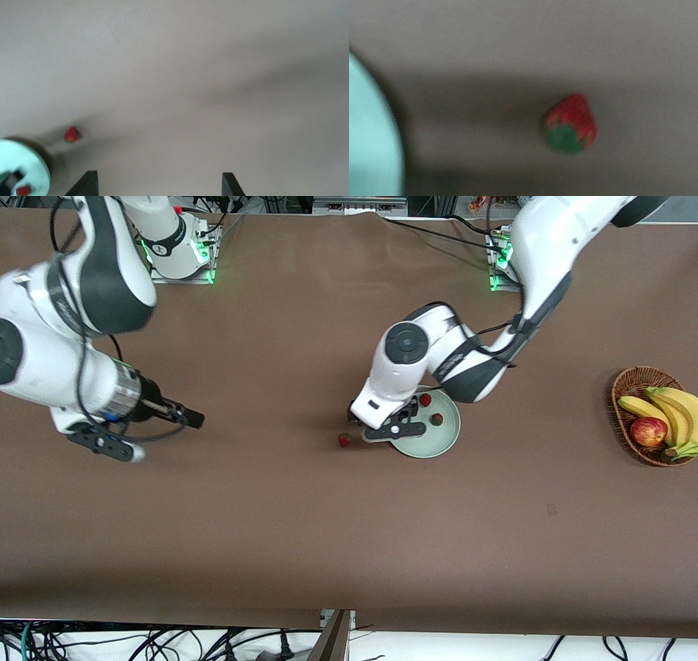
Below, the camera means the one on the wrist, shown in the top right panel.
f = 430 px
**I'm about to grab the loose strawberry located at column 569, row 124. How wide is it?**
30mm.

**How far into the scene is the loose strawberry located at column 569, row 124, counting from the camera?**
244mm.

